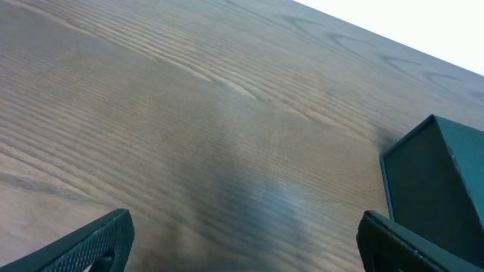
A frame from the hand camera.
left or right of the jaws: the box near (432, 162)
Right.
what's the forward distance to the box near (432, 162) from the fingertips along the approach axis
12.1 cm.
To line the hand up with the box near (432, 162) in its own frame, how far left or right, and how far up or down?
17.6 cm to the right, 4.9 cm down.
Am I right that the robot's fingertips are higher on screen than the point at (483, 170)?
No.
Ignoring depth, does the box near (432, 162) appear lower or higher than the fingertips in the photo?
Higher.
